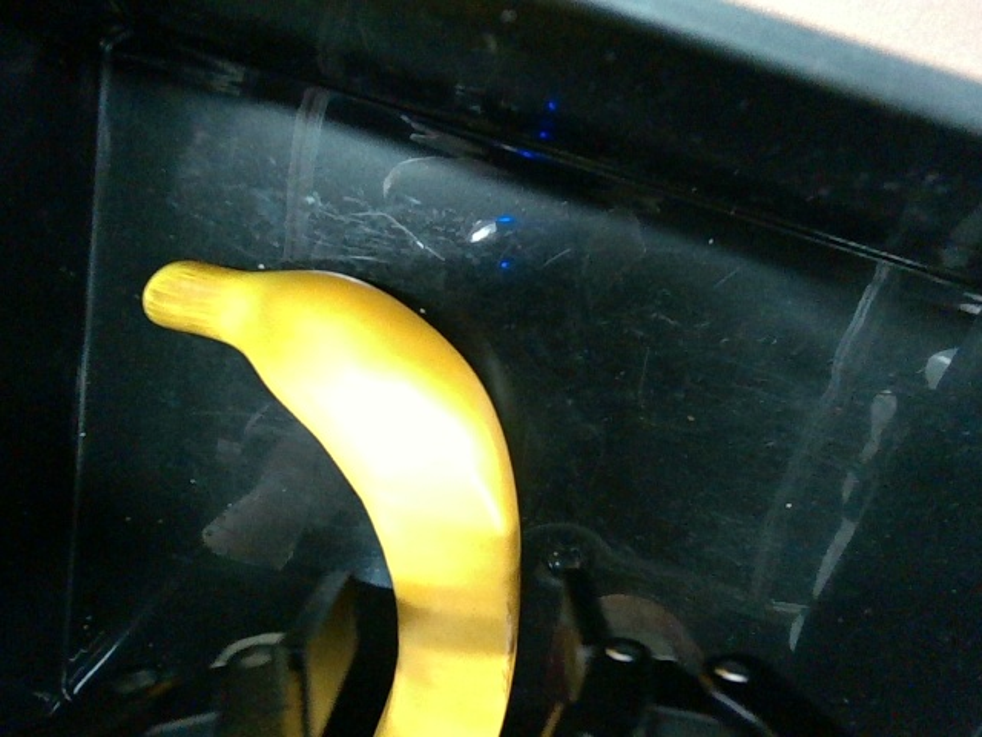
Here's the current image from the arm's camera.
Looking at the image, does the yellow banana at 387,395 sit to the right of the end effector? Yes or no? no
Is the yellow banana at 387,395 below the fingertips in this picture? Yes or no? no
